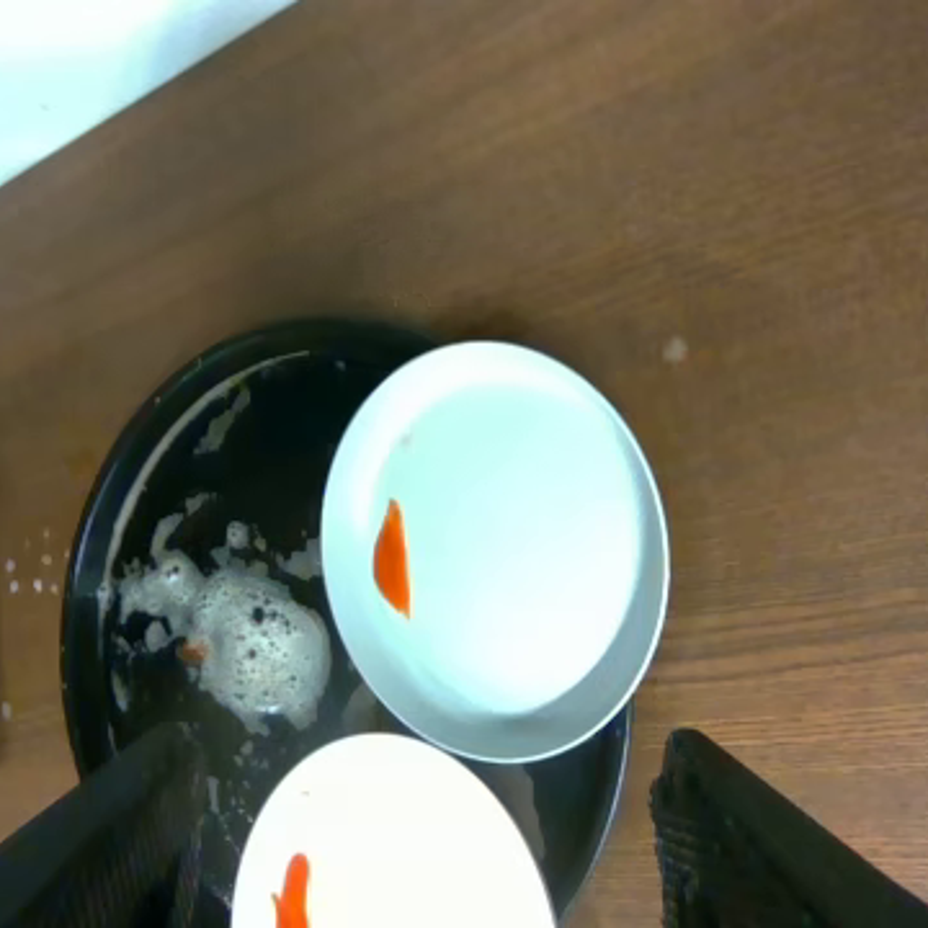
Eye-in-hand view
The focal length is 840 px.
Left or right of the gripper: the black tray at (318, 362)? left
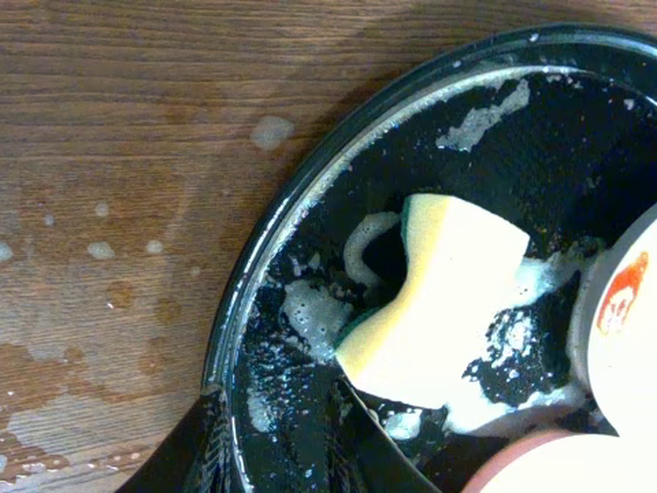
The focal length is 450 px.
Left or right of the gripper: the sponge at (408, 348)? right
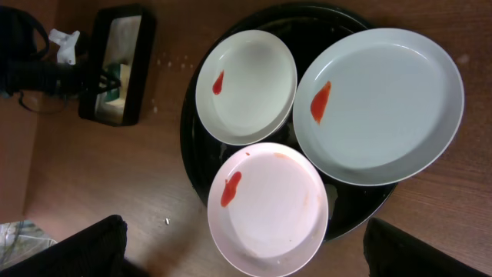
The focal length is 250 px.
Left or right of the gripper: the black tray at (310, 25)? right
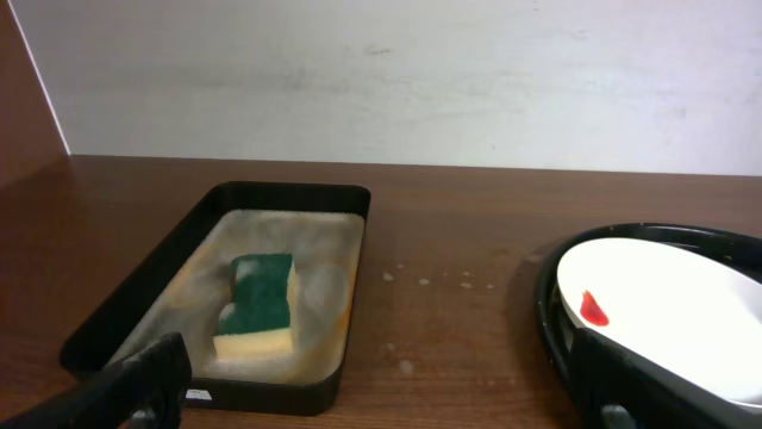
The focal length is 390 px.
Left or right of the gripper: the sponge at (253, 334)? left
